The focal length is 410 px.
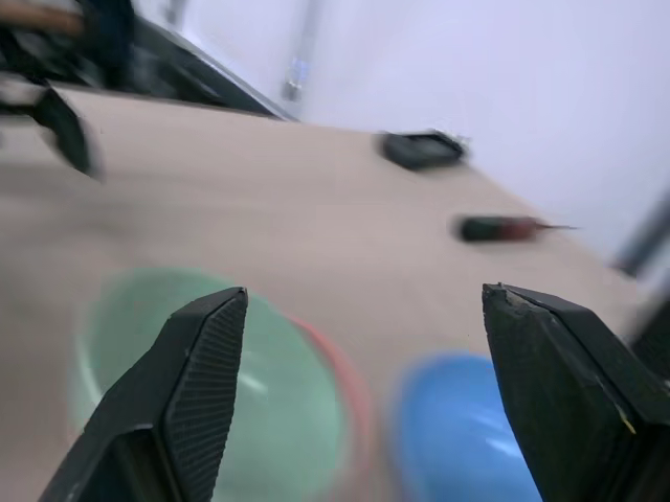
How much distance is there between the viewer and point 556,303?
79mm

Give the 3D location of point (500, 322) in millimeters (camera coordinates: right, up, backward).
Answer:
(37, -16, -90)

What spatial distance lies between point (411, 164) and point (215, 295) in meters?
0.67

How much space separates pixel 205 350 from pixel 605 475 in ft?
0.21

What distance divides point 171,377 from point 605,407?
0.06 meters

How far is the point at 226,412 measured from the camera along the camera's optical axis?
0.266 ft

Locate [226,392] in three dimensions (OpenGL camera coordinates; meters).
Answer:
(-0.020, -0.028, -0.082)

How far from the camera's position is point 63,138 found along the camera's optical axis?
29.8 cm

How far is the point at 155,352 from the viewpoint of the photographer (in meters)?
0.07

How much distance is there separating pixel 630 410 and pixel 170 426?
0.211ft

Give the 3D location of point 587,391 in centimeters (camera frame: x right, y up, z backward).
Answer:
(3.8, -2.1, -6.1)

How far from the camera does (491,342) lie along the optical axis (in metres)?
0.10

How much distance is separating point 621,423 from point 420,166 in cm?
71.8

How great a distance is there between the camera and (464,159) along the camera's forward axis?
2.613 feet

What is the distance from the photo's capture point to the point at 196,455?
65 millimetres

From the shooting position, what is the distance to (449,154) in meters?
0.77

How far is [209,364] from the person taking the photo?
0.242ft
